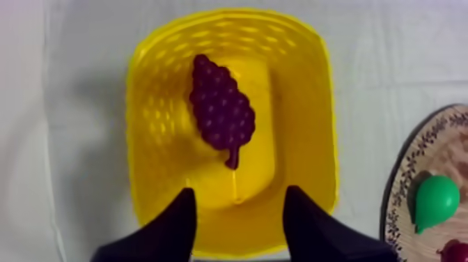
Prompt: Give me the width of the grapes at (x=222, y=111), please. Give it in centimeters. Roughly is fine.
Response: 6

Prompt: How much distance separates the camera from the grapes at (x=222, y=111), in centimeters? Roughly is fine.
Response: 29

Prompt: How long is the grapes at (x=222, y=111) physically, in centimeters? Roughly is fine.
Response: 12

